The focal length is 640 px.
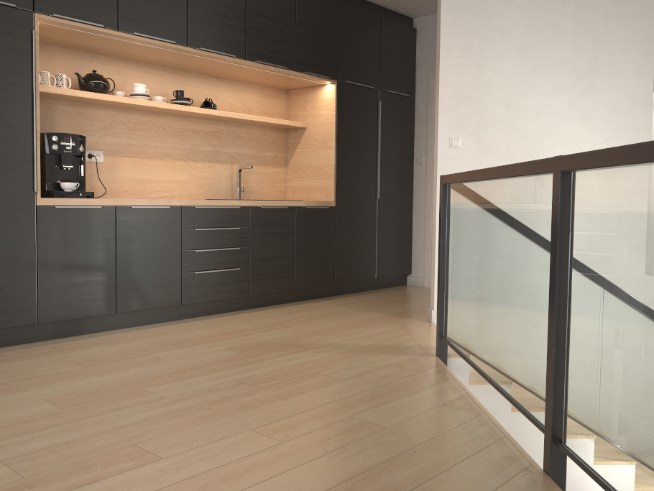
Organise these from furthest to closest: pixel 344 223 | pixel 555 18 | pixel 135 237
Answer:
1. pixel 344 223
2. pixel 555 18
3. pixel 135 237

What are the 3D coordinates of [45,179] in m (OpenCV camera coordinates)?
(-1.70, -0.40, 3.82)

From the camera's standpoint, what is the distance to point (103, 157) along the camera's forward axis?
458 centimetres

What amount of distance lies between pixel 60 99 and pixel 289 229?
195 cm

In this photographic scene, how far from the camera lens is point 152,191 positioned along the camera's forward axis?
193 inches

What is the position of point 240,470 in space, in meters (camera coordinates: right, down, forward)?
(-0.27, 0.71, 2.02)

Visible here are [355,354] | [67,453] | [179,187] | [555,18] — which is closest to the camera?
[67,453]

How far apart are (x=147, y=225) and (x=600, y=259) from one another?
3.14 m

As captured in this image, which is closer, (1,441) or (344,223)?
(1,441)

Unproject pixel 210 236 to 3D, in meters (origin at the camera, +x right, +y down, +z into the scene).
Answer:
(-0.84, -0.06, 4.60)

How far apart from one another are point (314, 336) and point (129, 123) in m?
2.14

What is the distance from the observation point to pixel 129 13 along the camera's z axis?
13.2ft

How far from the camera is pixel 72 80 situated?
4372 millimetres

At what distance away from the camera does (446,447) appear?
2238mm

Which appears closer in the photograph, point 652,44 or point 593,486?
point 593,486

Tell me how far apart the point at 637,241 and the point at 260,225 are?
3.63m

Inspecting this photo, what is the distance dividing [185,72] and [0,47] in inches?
68.9

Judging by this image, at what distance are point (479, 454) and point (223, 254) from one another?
9.52 ft

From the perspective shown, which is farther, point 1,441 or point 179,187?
point 179,187

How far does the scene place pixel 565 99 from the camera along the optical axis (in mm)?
4461

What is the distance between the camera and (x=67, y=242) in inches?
150

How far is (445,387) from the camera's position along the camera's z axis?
2.97 meters

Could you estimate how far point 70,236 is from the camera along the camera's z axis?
3.82m
